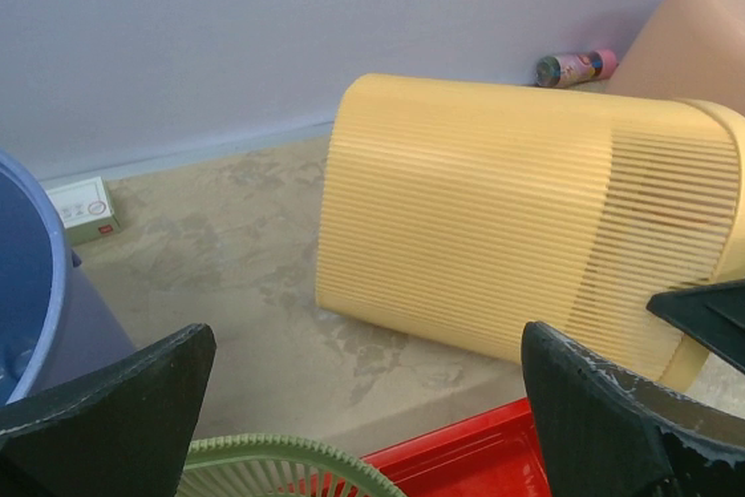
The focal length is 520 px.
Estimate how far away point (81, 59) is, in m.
0.51
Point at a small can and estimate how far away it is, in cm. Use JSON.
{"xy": [574, 64], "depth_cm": 74.0}
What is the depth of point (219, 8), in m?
0.52
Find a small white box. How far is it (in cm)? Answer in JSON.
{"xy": [85, 206], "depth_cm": 53.7}
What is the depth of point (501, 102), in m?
0.38
